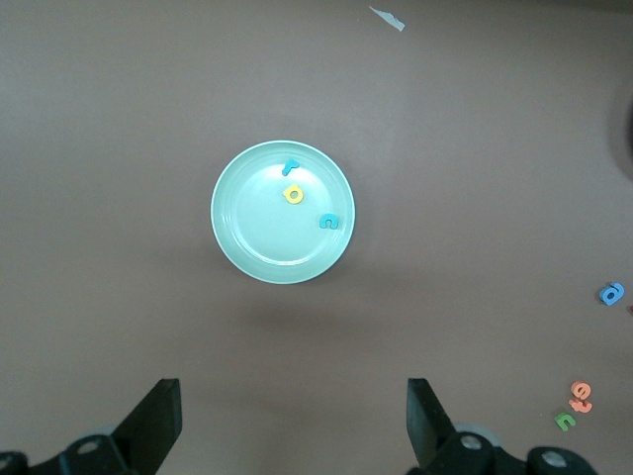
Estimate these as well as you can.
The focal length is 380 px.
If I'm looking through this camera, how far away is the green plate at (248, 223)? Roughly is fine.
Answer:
About 22 inches.
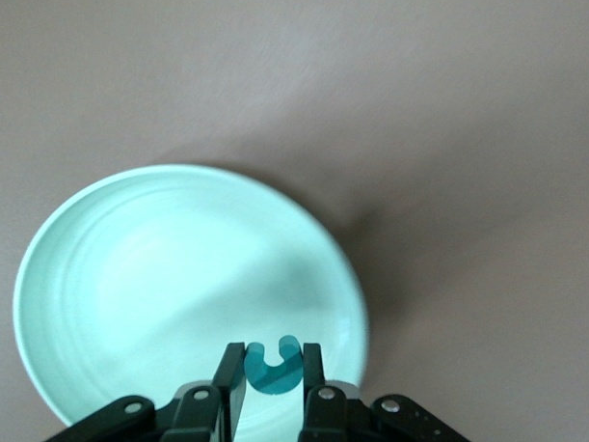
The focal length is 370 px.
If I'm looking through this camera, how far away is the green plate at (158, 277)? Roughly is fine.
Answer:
About 9 inches.
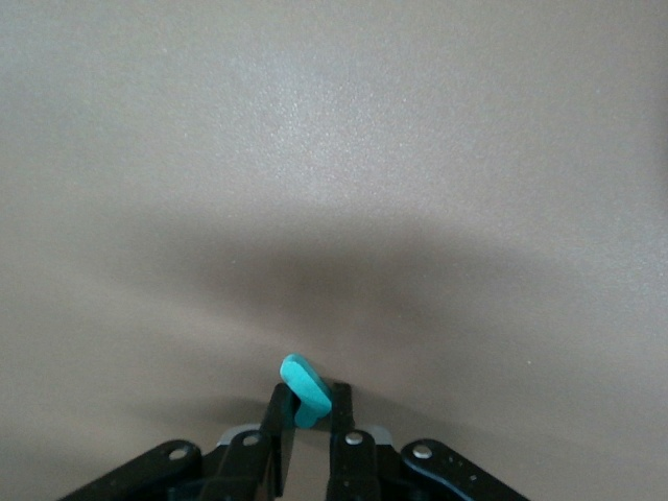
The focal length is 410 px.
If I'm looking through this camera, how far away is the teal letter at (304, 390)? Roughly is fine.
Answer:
About 6 inches.
